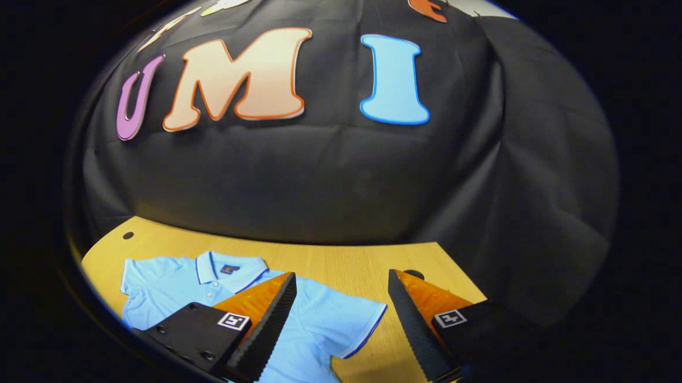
[request] How far does the sky-blue short-sleeved polo shirt near (313, 327) lie from the point of view of this shot? Spell it out.
[reply] Twenty-two centimetres.
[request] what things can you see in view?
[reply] a light blue shirt, a wooden table, black cloth, colourful letters and gripper jaws
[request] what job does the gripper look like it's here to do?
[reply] probably handling or folding a shirt
[request] Length of the straight line joining the light wooden table near (343, 260) and the sky-blue short-sleeved polo shirt near (313, 327)? Spell it out.
[reply] Twenty centimetres.
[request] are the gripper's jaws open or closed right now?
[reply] the jaws are open, with a gap between them.
[request] What's the z-distance of the light wooden table near (343, 260) from the camera? Spell it out.
[reply] Forty centimetres.
[request] Given point (432, 159) and point (255, 161), return the one farther from the camera.
[reply] Point (432, 159).
